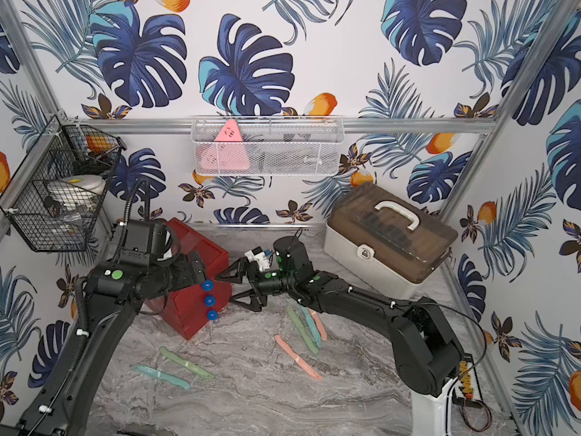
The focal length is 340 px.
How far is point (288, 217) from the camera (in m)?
1.261
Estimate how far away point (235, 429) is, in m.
0.823
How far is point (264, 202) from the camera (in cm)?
120.2
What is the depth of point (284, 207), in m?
1.236
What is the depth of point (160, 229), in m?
0.576
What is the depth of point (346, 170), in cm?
109.6
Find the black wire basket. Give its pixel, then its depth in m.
(55, 201), 0.841 m
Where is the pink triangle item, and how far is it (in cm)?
(227, 156), 89.4 cm
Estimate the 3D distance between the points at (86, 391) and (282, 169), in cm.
70.0
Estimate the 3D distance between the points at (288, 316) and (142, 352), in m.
0.421
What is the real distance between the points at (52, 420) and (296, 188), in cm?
95.3
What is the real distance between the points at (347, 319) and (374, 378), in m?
0.345
